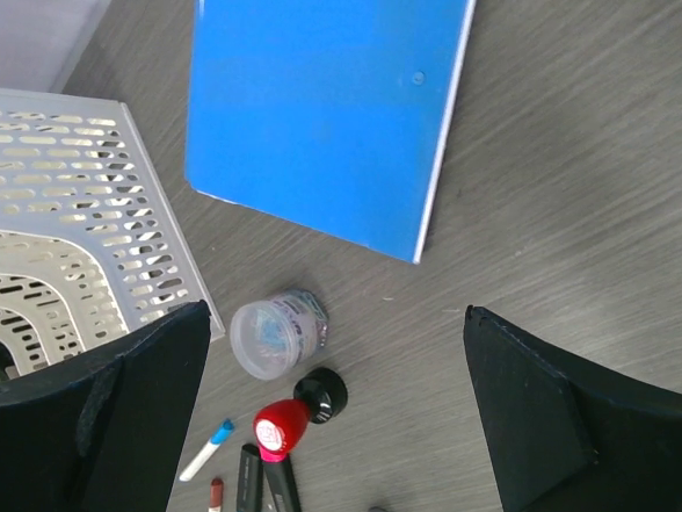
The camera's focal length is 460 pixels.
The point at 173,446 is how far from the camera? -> 11.9 centimeters.
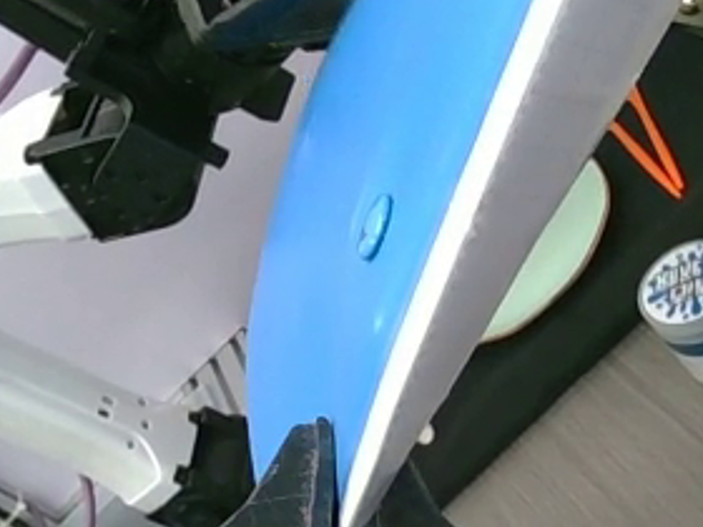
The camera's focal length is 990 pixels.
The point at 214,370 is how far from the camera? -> 100.7 centimeters.
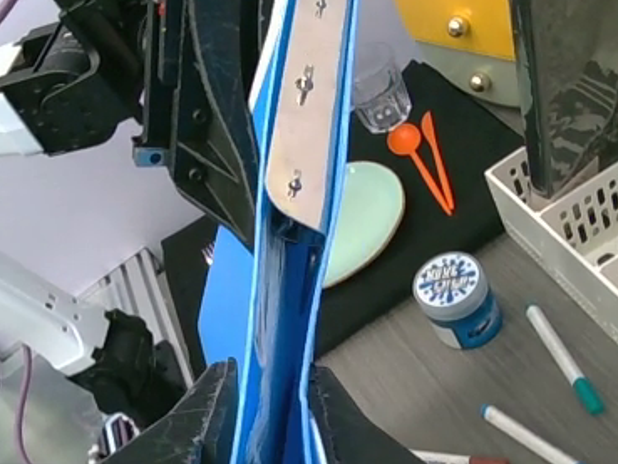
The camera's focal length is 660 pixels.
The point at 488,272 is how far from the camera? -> 66.9 centimeters.
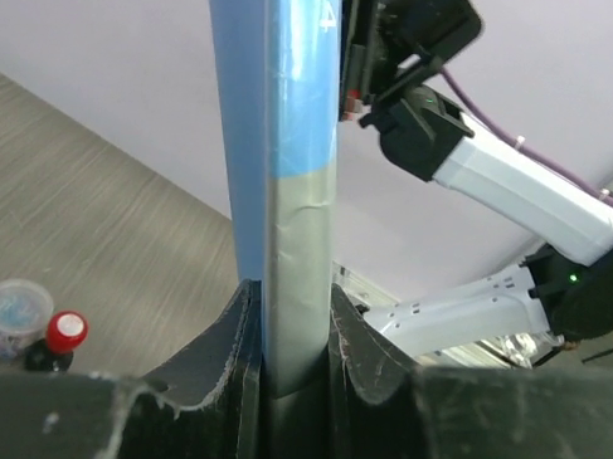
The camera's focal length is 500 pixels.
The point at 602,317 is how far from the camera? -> 47.8 centimeters.
